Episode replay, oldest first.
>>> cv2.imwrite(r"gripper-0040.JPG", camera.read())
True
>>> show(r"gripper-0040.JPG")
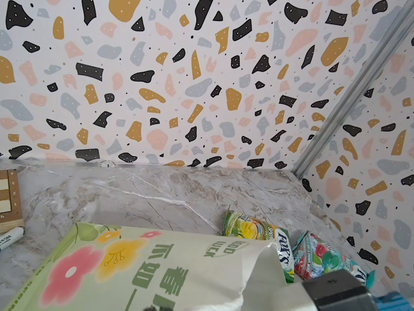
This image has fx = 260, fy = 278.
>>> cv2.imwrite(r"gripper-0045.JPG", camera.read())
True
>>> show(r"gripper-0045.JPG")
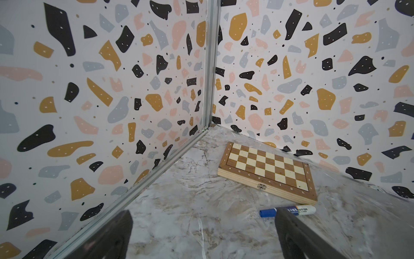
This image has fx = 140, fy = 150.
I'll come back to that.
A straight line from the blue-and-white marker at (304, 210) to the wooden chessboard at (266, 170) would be eleven centimetres long.
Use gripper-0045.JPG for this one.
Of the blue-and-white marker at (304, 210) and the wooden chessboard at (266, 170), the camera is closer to the blue-and-white marker.
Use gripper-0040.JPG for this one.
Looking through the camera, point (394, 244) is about sixty-nine centimetres away.
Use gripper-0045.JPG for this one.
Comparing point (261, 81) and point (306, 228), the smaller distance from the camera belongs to point (306, 228).
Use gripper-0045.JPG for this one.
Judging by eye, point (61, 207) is twenty-eight centimetres from the camera.
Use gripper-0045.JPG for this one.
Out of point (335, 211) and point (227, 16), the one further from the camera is point (227, 16).
